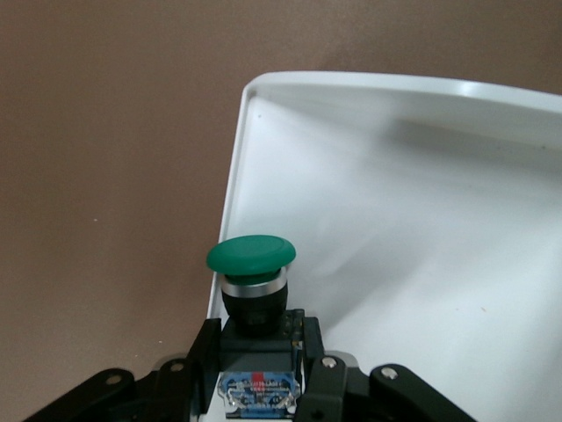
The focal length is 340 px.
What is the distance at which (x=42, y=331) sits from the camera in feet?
0.921

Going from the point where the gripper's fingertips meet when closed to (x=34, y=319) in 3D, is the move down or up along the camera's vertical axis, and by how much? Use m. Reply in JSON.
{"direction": "down", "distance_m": 0.029}

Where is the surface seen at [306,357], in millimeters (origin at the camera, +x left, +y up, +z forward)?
(-9, -54, 126)

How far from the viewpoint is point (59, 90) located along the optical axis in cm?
24.0

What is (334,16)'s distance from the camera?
22.2cm

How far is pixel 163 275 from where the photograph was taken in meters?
0.263

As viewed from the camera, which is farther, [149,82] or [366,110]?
[149,82]

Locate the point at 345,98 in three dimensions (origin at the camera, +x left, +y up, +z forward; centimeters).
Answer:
(-2.9, 5.3, 15.6)

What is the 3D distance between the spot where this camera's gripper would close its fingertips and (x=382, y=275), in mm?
71

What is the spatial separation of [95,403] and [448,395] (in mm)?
179

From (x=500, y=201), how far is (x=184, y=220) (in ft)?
0.665

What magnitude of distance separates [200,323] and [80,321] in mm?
101

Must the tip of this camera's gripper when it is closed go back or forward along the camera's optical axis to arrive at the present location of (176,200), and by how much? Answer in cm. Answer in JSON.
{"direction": "forward", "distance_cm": 8.8}

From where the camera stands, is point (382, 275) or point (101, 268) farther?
point (101, 268)

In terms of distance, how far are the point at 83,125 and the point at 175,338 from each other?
0.581 feet

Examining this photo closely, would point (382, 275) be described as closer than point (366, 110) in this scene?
No

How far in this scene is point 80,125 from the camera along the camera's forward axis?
0.244 metres

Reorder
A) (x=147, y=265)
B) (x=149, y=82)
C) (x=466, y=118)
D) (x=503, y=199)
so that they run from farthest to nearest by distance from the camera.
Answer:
1. (x=147, y=265)
2. (x=149, y=82)
3. (x=503, y=199)
4. (x=466, y=118)

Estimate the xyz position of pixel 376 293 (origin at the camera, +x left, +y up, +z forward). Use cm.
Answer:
(-5.0, -4.3, 18.2)

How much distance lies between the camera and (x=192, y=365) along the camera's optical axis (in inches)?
4.62

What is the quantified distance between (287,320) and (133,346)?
186mm

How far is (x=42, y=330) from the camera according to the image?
0.280m

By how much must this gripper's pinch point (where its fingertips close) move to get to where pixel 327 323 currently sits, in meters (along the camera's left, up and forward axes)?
(-0.035, 0.000, 0.020)

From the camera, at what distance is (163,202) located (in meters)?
0.252

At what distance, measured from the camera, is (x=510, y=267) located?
0.177m

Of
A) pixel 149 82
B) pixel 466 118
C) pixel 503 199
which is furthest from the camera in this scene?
pixel 149 82
